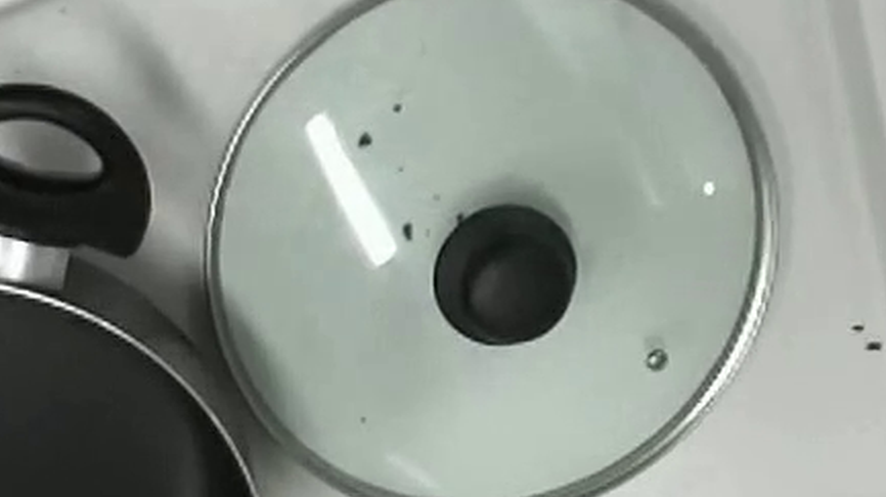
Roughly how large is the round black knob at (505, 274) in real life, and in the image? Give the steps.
Real size ≈ 5.9 cm
Edge pixels: (505, 205), (505, 344)
Apparent size = 344 - 205 = 139 px
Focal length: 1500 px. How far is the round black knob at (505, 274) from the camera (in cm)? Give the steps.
Distance from the camera = focal length * real size / apparent size = 1500 * 5.9 / 139 = 63.7 cm
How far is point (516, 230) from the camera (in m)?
0.617
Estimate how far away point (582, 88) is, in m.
0.626
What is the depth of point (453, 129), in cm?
62.7
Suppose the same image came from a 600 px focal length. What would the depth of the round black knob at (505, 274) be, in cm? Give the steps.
Distance from the camera = focal length * real size / apparent size = 600 * 5.9 / 139 = 25.5 cm
